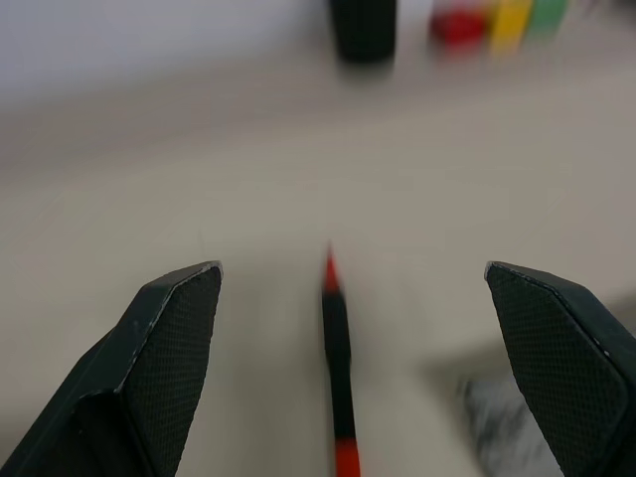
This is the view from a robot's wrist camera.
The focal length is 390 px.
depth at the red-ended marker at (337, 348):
20.3 cm.
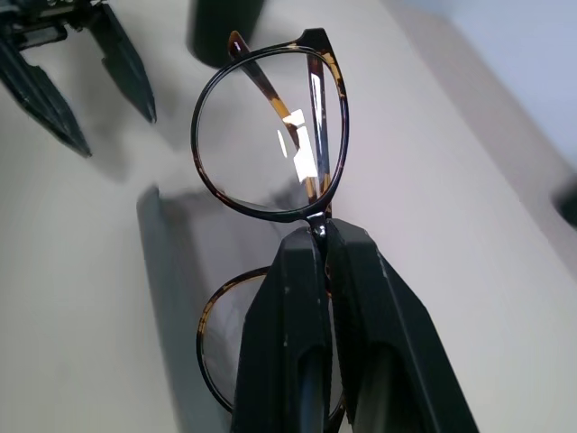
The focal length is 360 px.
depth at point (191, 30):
31.0 cm.
